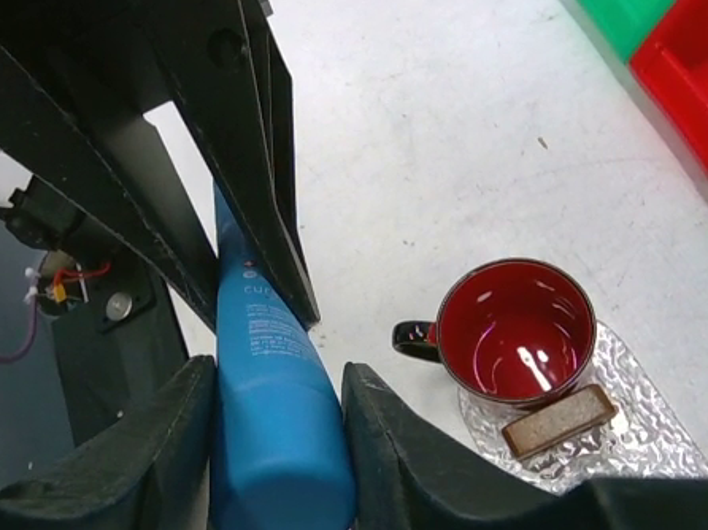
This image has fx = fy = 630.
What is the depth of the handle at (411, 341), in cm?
40.5
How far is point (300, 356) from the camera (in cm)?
13.7
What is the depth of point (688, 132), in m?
0.415
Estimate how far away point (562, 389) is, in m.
0.339
